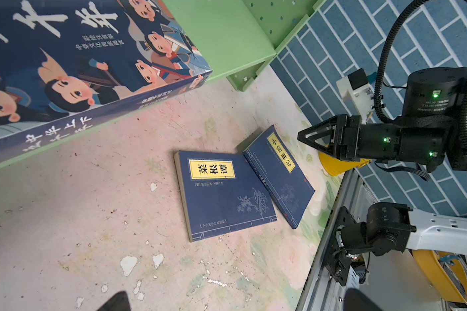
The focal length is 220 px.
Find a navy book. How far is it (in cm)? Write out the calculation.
Location: (227, 204)
Opposite edges: (215, 152), (233, 230)
Size in pixels = √((233 − 215)² + (230 − 152)²) = 80 px
Actual size ≈ 12.9 cm
Distance from the camera = focal length × actual size ÷ size in pixels = 220 × 12.9 ÷ 80 = 35.5 cm
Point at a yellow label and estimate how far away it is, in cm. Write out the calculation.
Location: (274, 140)
Opposite edges: (269, 135), (293, 169)
Size in pixels = √((293 − 269)² + (169 − 135)²) = 42 px
Actual size ≈ 9.2 cm
Distance from the camera = focal length × actual size ÷ size in pixels = 220 × 9.2 ÷ 42 = 48.2 cm
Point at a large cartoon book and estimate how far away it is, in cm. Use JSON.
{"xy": [60, 46], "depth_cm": 16.0}
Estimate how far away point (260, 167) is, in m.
0.449
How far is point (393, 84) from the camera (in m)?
0.605
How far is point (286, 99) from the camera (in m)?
0.667
